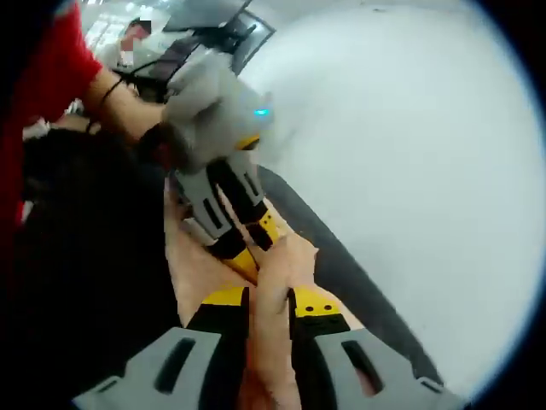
how far away is the spot at (309, 84) from the camera in this shot
Reply in plain English. Answer: 34.3 inches.
Quick check: how far is the spot at (406, 225) from the spot at (232, 266)? Reply in plain English. Answer: 19.8 inches or so.
how far away is the spot at (348, 66) from the camera in this shot
Reply in plain English. Answer: 26.7 inches.
The spot at (232, 266) and the spot at (281, 155): which one is nearer to the camera? Reply in plain English. Answer: Should be the spot at (232, 266).
Depth-wise, which is further back, the spot at (397, 320) or the spot at (406, 225)? Reply in plain English. Answer: The spot at (406, 225) is the more distant one.
